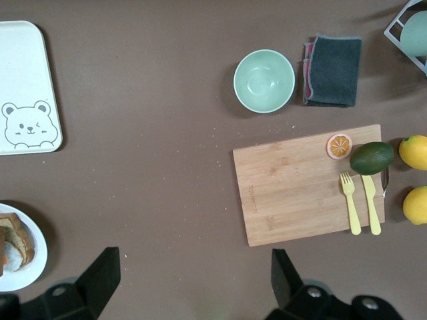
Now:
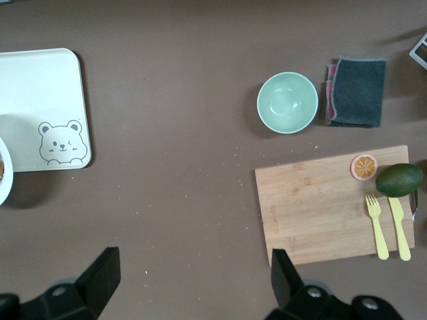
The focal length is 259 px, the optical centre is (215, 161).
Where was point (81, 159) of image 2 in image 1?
[52, 142]
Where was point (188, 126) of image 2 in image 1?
[164, 106]
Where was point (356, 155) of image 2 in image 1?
[332, 134]
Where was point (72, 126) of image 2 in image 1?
[39, 107]
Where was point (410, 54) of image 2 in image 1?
[385, 33]
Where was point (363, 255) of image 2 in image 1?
[338, 231]
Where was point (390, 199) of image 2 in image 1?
[363, 177]
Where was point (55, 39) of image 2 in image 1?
[13, 10]
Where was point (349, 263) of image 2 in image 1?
[325, 240]
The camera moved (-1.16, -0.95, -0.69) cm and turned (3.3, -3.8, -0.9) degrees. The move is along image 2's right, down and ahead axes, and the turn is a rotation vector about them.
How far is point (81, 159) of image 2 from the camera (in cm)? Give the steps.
Same point in image 1: (52, 142)
Lens distortion: small
Corrected for the turn = (52, 142) rotated by (-3.3, 3.8, 0.9) degrees = (76, 155)
Shift in x = 76 − 81 = -5 px, too small to triangulate
Estimated depth ≈ 59.9 cm
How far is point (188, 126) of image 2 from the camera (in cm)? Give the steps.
Same point in image 1: (164, 106)
Lens distortion: small
Corrected for the turn = (164, 106) rotated by (-3.3, 3.8, 0.9) degrees = (183, 121)
Shift in x = 183 − 188 = -5 px, too small to triangulate
Estimated depth ≈ 58.0 cm
